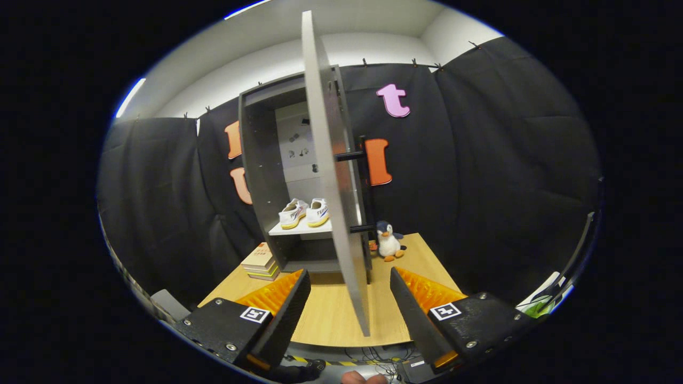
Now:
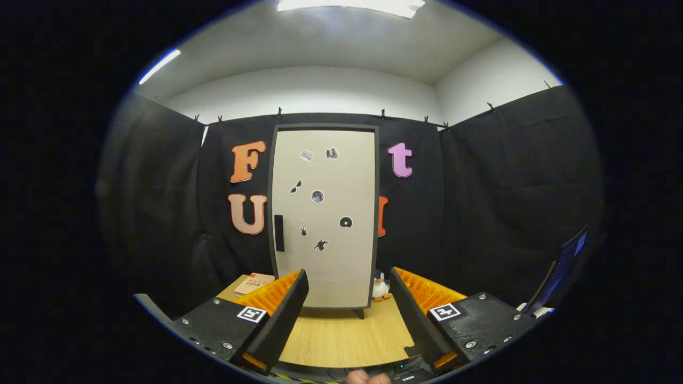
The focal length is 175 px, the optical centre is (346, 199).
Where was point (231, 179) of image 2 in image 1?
[229, 156]
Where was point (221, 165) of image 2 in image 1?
[218, 147]
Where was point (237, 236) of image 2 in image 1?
[245, 209]
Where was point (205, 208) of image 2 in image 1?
[208, 191]
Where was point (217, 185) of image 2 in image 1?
[219, 165]
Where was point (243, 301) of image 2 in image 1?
on the gripper
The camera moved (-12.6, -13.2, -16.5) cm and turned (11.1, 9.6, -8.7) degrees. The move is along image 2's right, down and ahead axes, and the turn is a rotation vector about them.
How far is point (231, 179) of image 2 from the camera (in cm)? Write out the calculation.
In image 1: (229, 156)
Lens distortion: too large to triangulate
Depth ≈ 105.8 cm
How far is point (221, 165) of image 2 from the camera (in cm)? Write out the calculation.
In image 1: (218, 147)
Lens distortion: too large to triangulate
Depth ≈ 105.9 cm
